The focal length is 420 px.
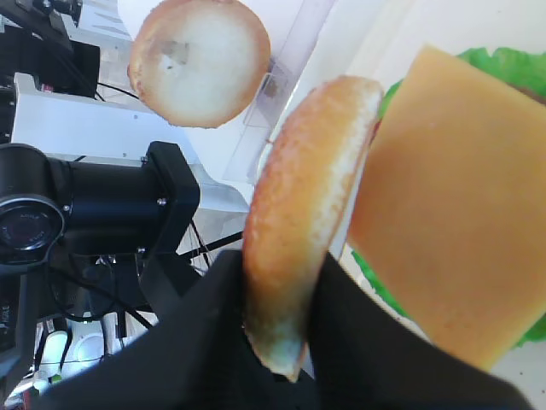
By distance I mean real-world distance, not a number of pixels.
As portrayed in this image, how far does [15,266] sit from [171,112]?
0.222 meters

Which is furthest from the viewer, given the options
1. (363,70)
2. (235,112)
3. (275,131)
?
(235,112)

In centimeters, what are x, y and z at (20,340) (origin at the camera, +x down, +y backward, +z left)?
(16.4, -46.4, 28.3)

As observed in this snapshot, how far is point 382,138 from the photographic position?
176mm

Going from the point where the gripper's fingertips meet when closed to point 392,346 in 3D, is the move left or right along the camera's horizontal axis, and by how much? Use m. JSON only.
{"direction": "right", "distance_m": 0.020}

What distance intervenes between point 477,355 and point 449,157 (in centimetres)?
6.8

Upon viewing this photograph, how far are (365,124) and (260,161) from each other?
18.3cm

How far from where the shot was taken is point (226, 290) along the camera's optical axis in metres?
0.092

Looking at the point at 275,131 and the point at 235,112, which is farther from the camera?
the point at 235,112

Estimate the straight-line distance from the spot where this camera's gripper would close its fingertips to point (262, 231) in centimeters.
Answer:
2.3

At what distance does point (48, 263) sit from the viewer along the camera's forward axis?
1.366 ft

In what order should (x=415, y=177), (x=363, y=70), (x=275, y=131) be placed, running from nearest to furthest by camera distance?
1. (x=415, y=177)
2. (x=363, y=70)
3. (x=275, y=131)

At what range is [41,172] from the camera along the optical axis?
38.4 centimetres

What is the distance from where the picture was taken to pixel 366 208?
18.2 centimetres

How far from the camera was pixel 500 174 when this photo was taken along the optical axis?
0.441 feet

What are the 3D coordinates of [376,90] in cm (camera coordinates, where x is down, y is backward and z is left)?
(-2.8, -11.4, -2.8)

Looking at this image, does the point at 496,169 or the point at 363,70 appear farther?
the point at 363,70

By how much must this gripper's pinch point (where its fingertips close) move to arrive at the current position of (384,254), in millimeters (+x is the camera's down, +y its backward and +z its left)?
(1, -52, -46)

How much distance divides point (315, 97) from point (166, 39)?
18.2 cm

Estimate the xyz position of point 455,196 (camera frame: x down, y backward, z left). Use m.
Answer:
(0.001, -0.148, -0.063)

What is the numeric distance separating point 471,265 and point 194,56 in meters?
0.211

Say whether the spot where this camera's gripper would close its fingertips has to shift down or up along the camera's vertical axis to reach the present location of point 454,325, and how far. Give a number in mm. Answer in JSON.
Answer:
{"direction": "down", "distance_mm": 22}

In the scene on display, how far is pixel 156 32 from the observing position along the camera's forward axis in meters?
0.258

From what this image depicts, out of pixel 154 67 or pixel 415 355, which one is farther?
pixel 154 67

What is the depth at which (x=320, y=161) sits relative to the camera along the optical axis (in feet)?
0.330

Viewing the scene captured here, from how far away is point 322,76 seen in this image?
0.256 m

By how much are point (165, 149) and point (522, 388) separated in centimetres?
38.8
